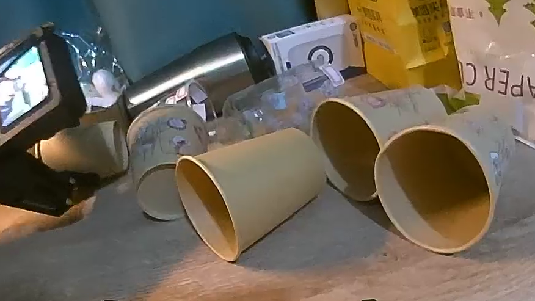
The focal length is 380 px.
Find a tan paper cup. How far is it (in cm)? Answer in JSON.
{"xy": [236, 192], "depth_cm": 20.8}
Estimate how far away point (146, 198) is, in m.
0.285
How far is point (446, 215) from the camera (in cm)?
21.3
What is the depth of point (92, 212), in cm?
34.8
